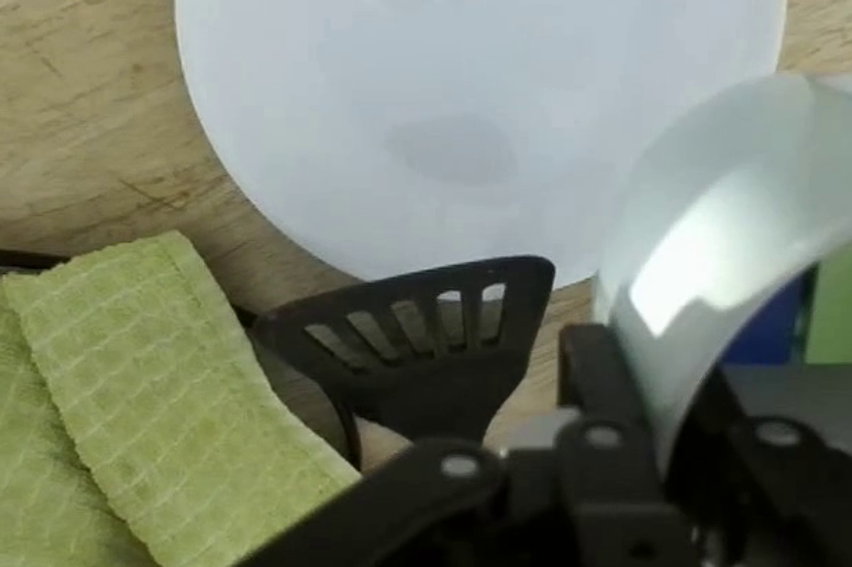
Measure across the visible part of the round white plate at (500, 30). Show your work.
Real span ≈ 17.1 cm
Endpoints: (175, 30), (783, 30)
Span in the image = 783 - 175 = 608 px
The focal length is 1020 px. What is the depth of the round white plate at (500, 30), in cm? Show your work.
Depth = focal length * real span / span in the image = 1020 * 17.1 / 608 = 28.7 cm
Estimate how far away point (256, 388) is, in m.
0.330
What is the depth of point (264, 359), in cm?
34.4
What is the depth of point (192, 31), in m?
0.280
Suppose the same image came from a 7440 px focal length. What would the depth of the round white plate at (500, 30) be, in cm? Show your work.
Depth = focal length * real span / span in the image = 7440 * 17.1 / 608 = 209.3 cm
